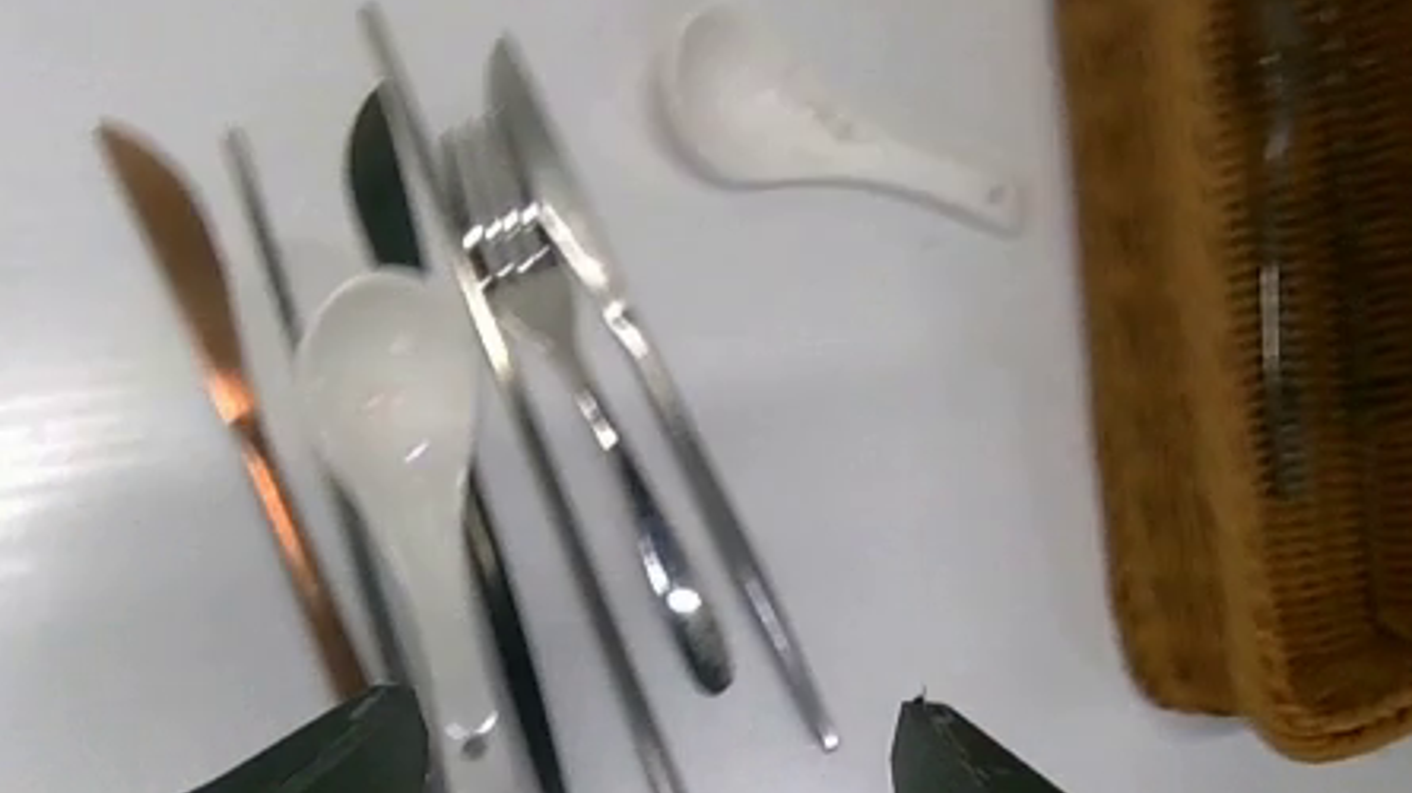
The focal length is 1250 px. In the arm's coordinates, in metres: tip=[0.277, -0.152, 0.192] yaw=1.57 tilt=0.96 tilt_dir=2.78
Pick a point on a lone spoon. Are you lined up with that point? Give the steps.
Lone spoon: pixel (804, 112)
Going straight down, the gripper lands at: (357, 645)
Error right in the image ~ 0.121 m
Error up in the image ~ 0.149 m
Image right, in the arm's axes = (cos(yaw), sin(yaw)) = (cos(1.57), sin(1.57)) = (0.001, 1.000)
Image up, in the arm's axes = (-sin(yaw), cos(yaw)) = (-1.000, 0.001)
Move = error right * image right + error up * image up = 0.121 * (0.001, 1.000) + 0.149 * (-1.000, 0.001) = (-0.149, 0.121) m
New position = tip + move = (0.277, -0.152) + (-0.149, 0.121) = (0.128, -0.031) m
Length of the move = sqrt((-0.149)**2 + 0.121**2) = 0.192 m
Lined up (within 0.02 m)? 0.192 >= 0.02, so no
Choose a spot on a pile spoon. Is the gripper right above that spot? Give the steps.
Pile spoon: pixel (388, 398)
Going straight down, the gripper lands at: (357, 645)
Error right in the image ~ 0.005 m
Error up in the image ~ 0.060 m
Image right, in the arm's axes = (cos(yaw), sin(yaw)) = (cos(1.57), sin(1.57)) = (0.001, 1.000)
Image up, in the arm's axes = (-sin(yaw), cos(yaw)) = (-1.000, 0.001)
Move = error right * image right + error up * image up = 0.005 * (0.001, 1.000) + 0.060 * (-1.000, 0.001) = (-0.060, 0.005) m
New position = tip + move = (0.277, -0.152) + (-0.060, 0.005) = (0.217, -0.147) m
Length of the move = sqrt((-0.060)**2 + 0.005**2) = 0.060 m
Lined up (within 0.02 m)? 0.060 >= 0.02, so no
